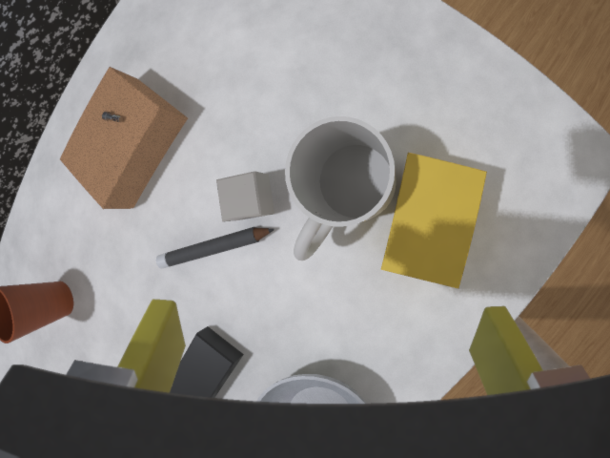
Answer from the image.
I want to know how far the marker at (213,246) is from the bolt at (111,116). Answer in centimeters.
15.9
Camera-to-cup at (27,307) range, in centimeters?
33.8
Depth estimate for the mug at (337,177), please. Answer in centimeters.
32.5
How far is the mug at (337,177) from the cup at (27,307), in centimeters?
35.8
